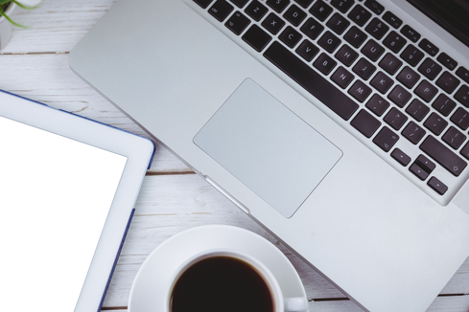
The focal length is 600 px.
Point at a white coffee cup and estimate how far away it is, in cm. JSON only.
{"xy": [231, 310], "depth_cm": 49.2}
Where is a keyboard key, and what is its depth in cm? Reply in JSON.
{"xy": [311, 80], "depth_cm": 50.0}
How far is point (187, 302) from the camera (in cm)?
49.0
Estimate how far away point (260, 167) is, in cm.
49.6
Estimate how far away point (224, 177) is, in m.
0.50
